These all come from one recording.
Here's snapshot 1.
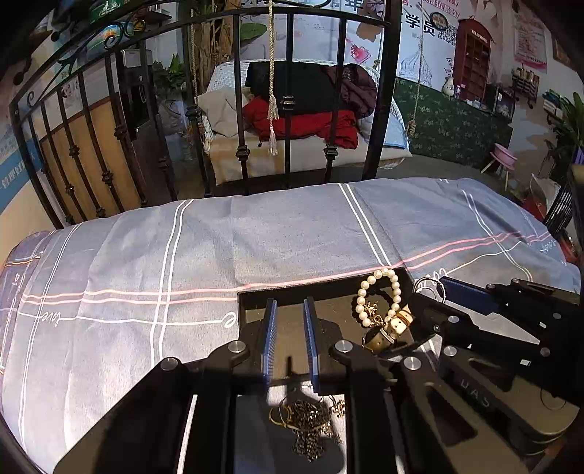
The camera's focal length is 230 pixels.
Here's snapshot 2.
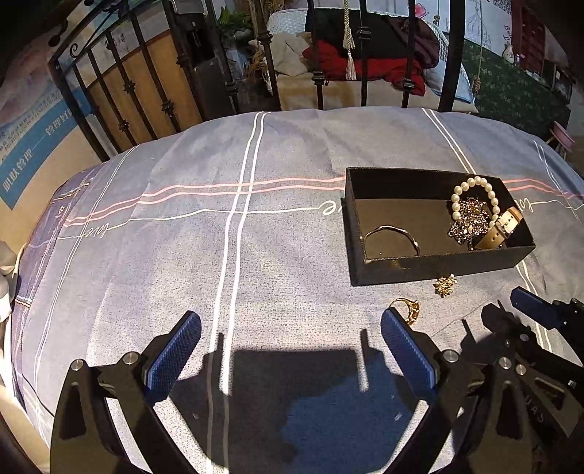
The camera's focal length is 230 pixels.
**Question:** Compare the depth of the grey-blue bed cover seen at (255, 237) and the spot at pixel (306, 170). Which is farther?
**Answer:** The spot at pixel (306, 170).

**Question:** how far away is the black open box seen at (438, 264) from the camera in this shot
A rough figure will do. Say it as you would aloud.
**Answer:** Fourteen centimetres.

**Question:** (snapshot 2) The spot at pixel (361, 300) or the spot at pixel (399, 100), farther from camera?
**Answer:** The spot at pixel (399, 100).

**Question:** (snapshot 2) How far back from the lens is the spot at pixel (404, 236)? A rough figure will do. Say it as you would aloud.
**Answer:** Nineteen centimetres.

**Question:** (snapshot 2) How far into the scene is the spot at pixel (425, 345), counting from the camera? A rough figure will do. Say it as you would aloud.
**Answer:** Seven centimetres.

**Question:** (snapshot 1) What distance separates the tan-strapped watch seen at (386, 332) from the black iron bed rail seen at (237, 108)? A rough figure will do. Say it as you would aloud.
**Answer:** Fifty-one centimetres.

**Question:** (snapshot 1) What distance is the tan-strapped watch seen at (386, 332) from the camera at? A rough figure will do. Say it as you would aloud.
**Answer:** Eighteen centimetres.

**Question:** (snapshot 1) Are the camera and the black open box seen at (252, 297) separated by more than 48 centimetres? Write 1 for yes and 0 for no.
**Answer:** 0

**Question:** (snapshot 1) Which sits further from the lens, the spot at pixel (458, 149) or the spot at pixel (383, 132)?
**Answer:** The spot at pixel (458, 149).

